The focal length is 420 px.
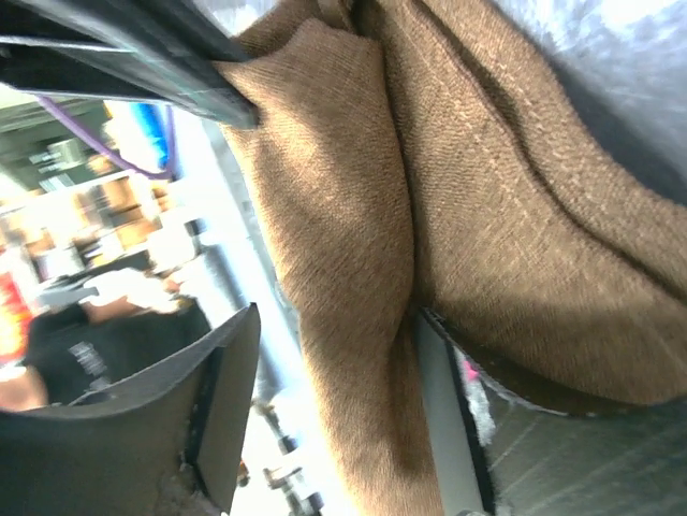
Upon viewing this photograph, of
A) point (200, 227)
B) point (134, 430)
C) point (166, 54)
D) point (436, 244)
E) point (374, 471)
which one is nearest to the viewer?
point (134, 430)

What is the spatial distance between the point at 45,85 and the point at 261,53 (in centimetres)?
6.7

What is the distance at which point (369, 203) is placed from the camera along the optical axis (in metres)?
0.120

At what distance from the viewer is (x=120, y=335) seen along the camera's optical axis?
100.9cm

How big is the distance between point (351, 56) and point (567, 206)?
0.216 ft

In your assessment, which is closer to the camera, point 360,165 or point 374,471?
point 360,165

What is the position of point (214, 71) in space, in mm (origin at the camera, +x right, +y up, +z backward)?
(-34, 50, -111)

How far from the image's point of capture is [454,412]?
10.0cm

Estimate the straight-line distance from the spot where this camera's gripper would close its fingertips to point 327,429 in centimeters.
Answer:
4.0

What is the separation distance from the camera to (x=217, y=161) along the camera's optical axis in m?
0.385

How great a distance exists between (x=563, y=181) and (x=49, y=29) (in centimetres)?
12.7

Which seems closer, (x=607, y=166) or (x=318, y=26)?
(x=607, y=166)

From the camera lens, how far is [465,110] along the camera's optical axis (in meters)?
0.095

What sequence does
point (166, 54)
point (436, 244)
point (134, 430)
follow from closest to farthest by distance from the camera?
point (134, 430) → point (166, 54) → point (436, 244)

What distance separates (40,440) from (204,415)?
48 mm

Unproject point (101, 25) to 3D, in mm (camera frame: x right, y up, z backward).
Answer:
(-55, 53, -94)

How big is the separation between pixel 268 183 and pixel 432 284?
60mm

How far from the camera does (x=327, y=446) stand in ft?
0.501

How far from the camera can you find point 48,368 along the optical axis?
36.02 inches

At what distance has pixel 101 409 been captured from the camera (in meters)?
0.066

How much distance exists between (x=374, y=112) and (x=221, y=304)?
23.28 inches

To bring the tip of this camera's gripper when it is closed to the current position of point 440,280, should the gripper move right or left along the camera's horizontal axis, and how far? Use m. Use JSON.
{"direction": "right", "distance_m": 0.032}

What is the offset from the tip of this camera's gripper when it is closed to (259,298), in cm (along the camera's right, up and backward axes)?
(-9.1, -2.3, -32.6)

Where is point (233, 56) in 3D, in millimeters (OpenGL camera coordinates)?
(-29, 55, -113)

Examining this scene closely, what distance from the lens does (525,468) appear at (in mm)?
63

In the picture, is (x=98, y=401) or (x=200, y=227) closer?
(x=98, y=401)

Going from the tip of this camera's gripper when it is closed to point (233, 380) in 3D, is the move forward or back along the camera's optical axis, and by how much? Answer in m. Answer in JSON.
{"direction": "back", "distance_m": 0.033}
